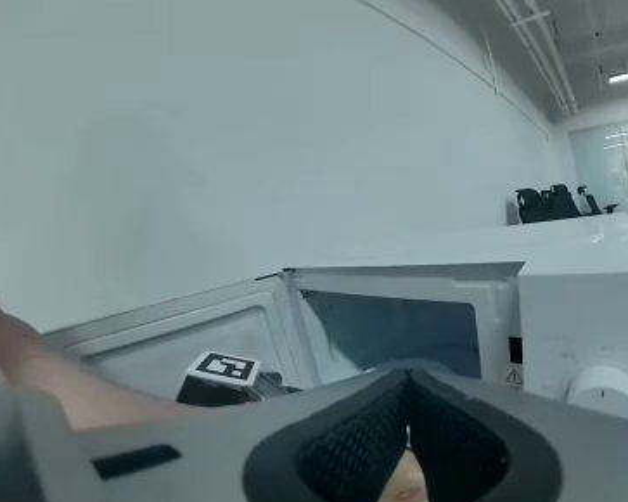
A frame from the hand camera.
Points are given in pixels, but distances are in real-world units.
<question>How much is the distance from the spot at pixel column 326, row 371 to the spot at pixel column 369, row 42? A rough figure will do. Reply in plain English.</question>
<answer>They're about 127cm apart.</answer>
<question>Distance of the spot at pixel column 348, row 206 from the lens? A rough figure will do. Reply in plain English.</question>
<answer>Roughly 89cm from the viewpoint.</answer>
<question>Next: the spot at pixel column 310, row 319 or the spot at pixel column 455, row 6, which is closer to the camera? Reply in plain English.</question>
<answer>Should be the spot at pixel column 310, row 319.</answer>
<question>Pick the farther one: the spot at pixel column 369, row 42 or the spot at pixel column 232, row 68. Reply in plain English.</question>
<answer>The spot at pixel column 369, row 42 is further away.</answer>
